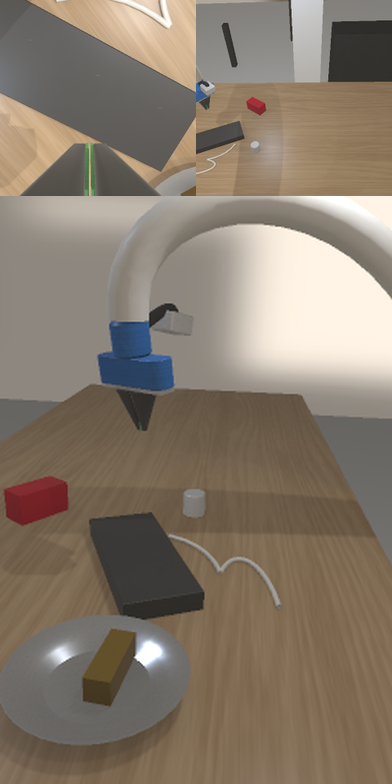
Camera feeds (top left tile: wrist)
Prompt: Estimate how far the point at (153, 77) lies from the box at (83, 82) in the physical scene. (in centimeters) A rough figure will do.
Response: 7

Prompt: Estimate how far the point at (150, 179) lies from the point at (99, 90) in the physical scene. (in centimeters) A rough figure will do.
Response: 14

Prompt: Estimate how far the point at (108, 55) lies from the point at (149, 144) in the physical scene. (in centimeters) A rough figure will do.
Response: 11

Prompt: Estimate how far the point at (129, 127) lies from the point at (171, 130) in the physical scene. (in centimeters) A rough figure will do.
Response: 5

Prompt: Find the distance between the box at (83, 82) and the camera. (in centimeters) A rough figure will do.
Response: 28

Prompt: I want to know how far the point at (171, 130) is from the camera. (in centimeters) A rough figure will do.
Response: 30

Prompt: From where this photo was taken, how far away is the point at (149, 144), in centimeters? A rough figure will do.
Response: 30

